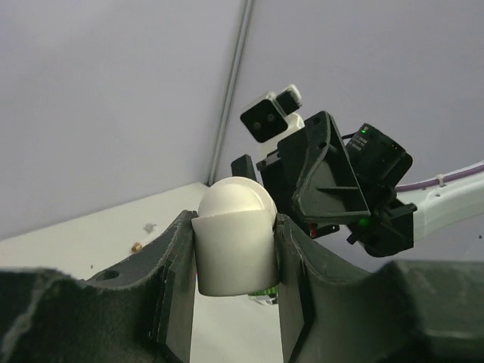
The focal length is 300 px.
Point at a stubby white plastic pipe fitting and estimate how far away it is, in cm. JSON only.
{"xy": [236, 259], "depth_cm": 11.8}
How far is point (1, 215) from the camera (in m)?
0.592
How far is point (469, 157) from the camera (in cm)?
68.3
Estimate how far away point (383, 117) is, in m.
0.768
